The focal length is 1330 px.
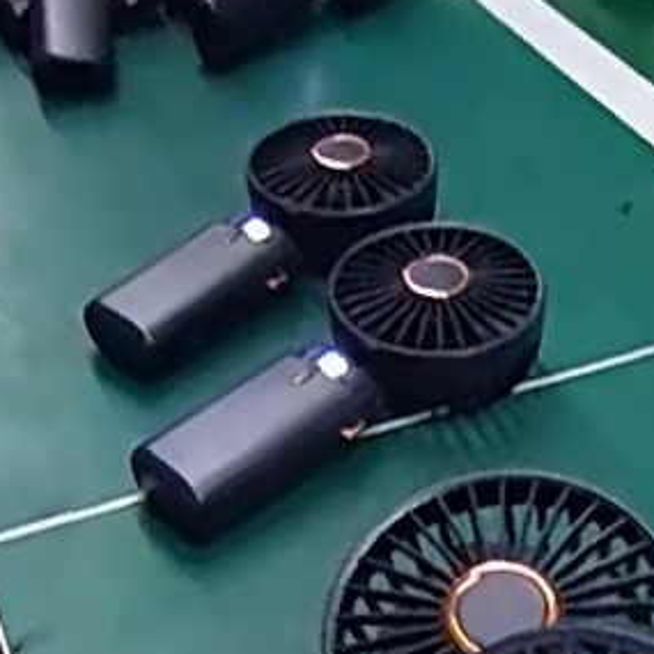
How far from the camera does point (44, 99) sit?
827 mm

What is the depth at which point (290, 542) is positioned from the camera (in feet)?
1.62

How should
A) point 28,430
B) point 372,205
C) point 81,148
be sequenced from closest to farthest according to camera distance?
point 28,430
point 372,205
point 81,148

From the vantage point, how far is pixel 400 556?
1.134 feet

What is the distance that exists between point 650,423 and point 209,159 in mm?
338

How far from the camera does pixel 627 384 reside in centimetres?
56.6

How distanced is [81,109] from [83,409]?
1.074 ft

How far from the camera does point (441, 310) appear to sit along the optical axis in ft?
1.80

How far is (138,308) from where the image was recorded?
59.1 cm

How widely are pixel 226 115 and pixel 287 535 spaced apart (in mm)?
389

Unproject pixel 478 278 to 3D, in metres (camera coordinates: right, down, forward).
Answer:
(0.064, -0.020, 0.558)

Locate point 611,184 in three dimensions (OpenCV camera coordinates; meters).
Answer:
(0.154, -0.077, 0.713)

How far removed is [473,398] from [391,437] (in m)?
0.04

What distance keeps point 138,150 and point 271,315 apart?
25.0 cm

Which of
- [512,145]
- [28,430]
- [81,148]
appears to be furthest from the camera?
[81,148]

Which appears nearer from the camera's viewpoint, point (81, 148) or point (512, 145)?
point (512, 145)

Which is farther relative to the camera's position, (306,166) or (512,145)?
(512,145)

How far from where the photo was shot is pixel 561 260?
0.67 meters

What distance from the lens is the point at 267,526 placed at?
506 mm

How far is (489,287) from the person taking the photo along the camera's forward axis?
1.838ft

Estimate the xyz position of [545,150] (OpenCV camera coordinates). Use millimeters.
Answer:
(121, -98, 735)

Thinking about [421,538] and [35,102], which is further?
[35,102]

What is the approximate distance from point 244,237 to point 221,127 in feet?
0.66
